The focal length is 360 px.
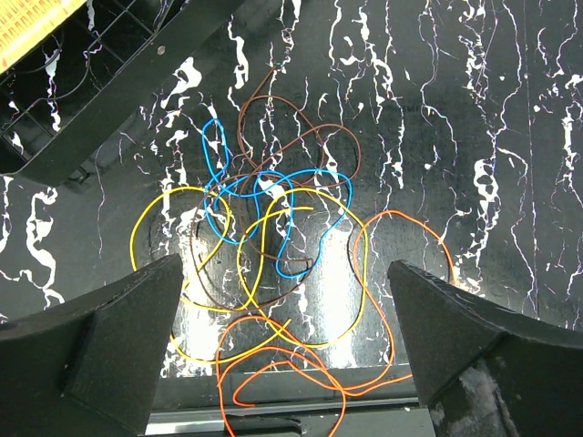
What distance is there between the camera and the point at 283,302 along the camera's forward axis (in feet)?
1.114

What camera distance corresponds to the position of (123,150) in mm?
333

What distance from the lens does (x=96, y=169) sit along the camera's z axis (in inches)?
13.02

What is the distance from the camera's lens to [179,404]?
335mm

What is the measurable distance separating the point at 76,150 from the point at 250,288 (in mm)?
190

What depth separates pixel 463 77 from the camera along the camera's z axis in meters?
0.363

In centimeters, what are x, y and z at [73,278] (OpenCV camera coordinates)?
(-20.3, 5.2, 32.5)

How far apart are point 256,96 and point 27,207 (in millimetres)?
237

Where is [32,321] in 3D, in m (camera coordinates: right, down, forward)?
(-0.057, 0.022, 0.077)

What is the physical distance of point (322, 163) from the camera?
34.8 cm

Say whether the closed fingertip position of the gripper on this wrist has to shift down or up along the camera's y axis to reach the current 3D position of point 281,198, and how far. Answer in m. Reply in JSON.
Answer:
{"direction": "up", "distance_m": 0.042}

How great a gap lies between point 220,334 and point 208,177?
15.0cm

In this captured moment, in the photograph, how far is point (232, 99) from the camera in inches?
13.53

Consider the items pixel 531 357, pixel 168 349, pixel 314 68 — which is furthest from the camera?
pixel 314 68

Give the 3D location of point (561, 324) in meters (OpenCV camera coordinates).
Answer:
(0.276, 0.106, 0.361)

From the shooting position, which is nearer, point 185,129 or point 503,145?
point 185,129

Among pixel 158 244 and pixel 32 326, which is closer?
pixel 32 326

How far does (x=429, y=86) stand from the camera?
1.181 feet

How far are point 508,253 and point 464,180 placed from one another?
0.287 feet

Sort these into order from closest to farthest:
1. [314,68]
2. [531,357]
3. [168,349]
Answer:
[531,357] → [168,349] → [314,68]

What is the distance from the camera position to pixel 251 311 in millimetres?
336

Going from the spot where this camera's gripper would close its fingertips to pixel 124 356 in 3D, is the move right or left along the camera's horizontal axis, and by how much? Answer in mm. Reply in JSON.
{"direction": "left", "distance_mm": 44}

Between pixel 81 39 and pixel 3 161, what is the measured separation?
0.446 ft

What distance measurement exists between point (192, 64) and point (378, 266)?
267mm

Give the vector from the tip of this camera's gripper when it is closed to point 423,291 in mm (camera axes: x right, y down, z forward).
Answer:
(45, 4, -32)

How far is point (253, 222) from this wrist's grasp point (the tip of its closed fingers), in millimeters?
195
